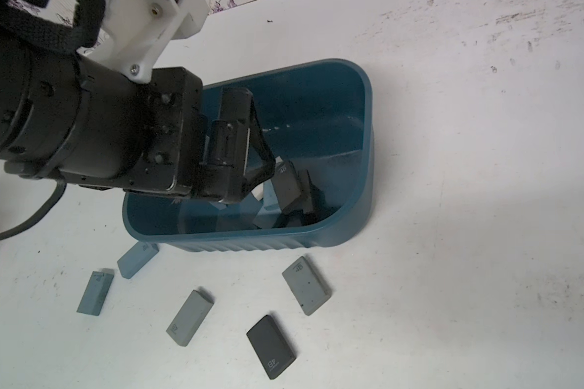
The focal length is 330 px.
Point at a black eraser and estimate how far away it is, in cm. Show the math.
Location: (265, 336)
Opposite edges: (256, 323), (283, 369)
Size in the image = sqrt((283 - 256)^2 + (369 - 323)^2) = 53 px
True size: about 4.5 cm
Depth = focal length * true size / size in the image = 330 * 4.5 / 53 = 28.0 cm
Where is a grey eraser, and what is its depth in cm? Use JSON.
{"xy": [196, 307], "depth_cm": 32.4}
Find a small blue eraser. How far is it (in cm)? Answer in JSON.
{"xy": [97, 289], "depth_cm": 37.2}
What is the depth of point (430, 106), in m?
0.338
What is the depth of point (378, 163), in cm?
33.2
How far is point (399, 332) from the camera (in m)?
0.265
